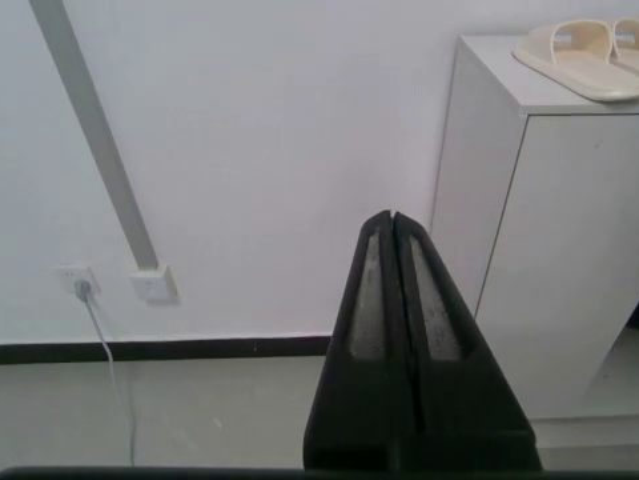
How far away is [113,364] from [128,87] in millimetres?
605

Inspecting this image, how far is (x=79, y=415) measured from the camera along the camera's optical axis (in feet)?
2.885

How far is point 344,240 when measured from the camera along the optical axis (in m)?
0.768

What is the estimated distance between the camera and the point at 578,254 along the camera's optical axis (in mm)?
477

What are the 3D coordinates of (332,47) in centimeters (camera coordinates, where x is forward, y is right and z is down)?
(58.4, 1.8, -25.8)

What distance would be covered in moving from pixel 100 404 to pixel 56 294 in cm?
23.8

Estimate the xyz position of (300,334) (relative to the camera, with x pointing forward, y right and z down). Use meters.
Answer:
(0.912, -0.039, 0.197)

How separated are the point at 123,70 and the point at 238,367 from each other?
60.6cm

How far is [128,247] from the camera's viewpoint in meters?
0.770

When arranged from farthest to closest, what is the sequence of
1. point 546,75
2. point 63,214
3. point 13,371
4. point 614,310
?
1. point 13,371
2. point 63,214
3. point 614,310
4. point 546,75

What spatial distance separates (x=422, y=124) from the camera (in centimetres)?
64.3

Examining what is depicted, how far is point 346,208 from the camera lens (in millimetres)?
729

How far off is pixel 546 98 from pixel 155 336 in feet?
2.720

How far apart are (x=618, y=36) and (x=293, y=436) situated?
2.633 ft

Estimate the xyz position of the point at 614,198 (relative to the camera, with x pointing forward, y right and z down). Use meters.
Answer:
(0.430, 0.311, -0.044)

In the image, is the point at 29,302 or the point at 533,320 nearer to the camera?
the point at 533,320

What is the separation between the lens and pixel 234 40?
0.580 m

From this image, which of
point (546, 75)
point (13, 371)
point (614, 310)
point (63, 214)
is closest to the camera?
point (546, 75)

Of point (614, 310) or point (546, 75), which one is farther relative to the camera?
point (614, 310)

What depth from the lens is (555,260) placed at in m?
0.483

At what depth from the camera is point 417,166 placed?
68.2 centimetres

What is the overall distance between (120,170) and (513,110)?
1.852ft

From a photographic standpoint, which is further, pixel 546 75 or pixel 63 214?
pixel 63 214
